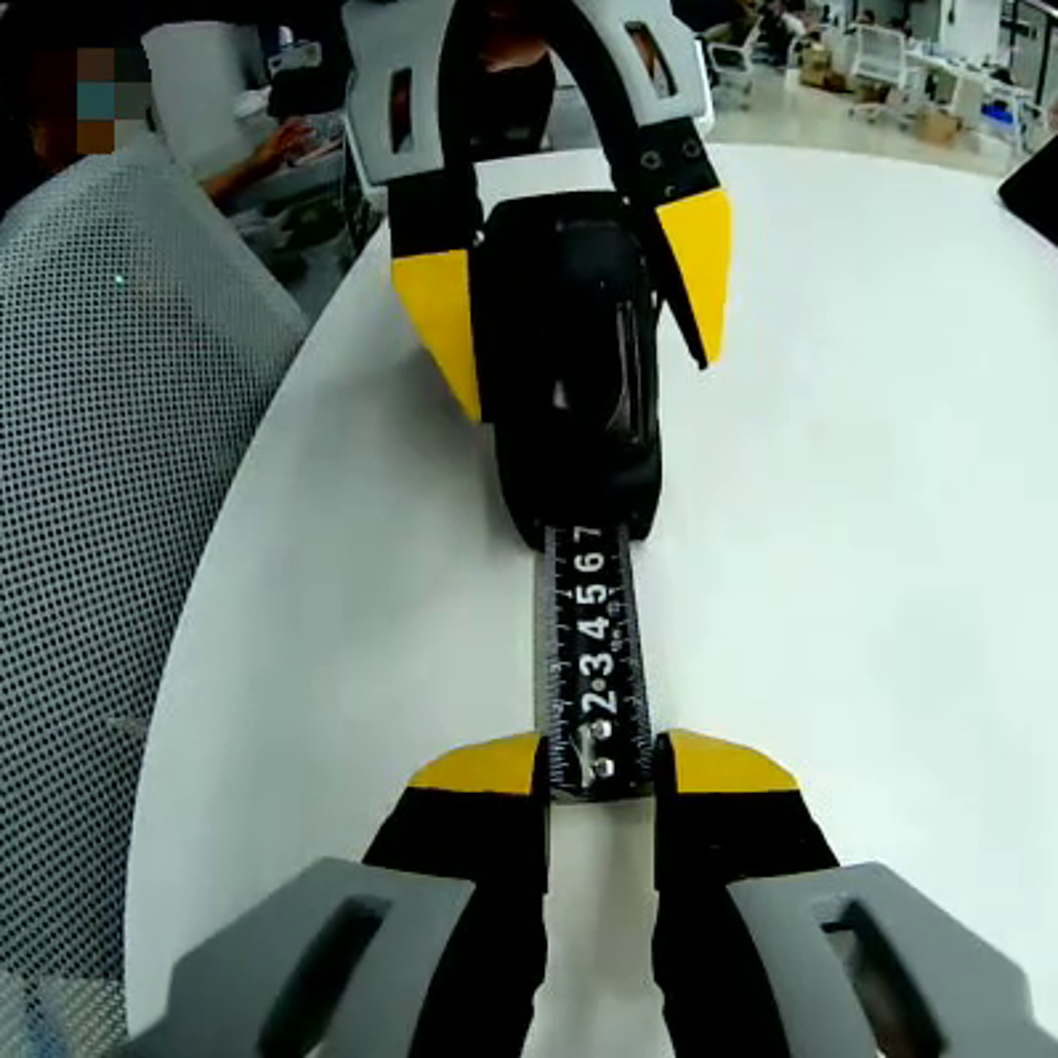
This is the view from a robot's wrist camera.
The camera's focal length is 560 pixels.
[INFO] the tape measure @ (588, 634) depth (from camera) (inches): 5
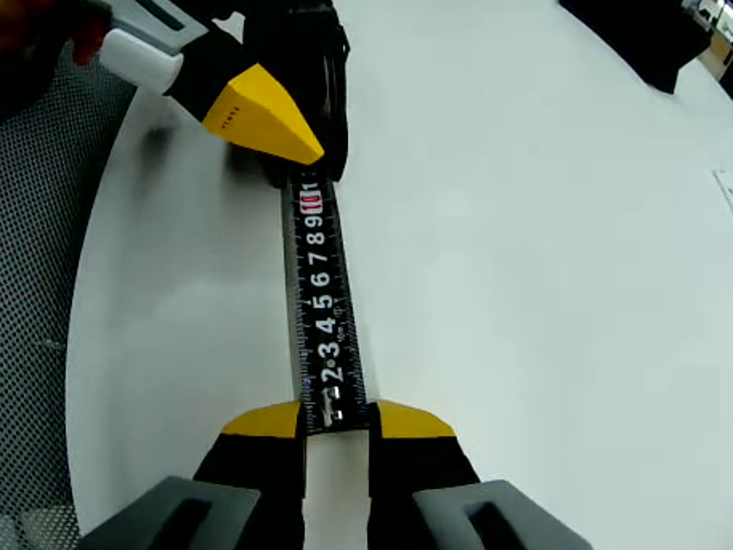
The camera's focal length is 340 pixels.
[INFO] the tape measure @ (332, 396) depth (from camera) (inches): 4
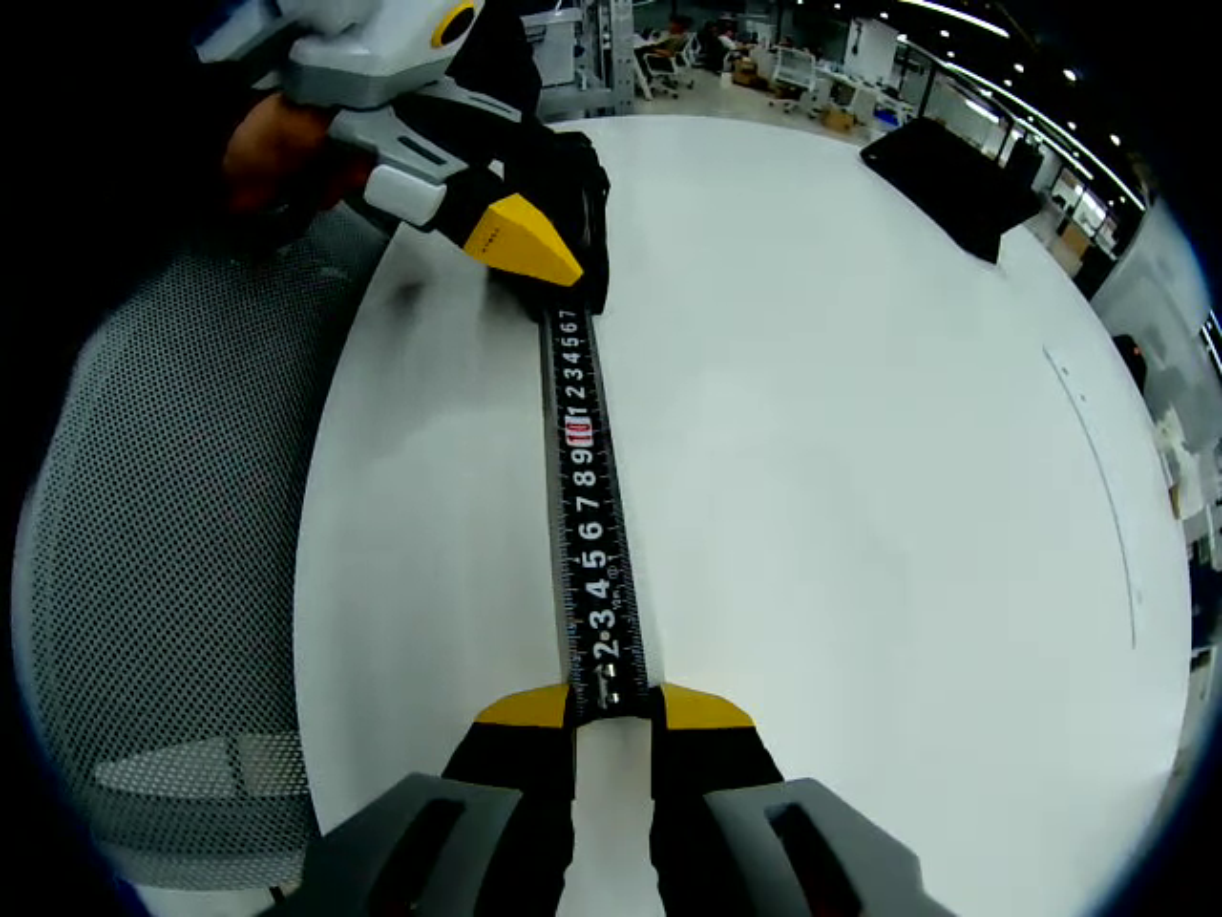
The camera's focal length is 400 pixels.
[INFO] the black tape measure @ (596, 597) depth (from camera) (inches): 5
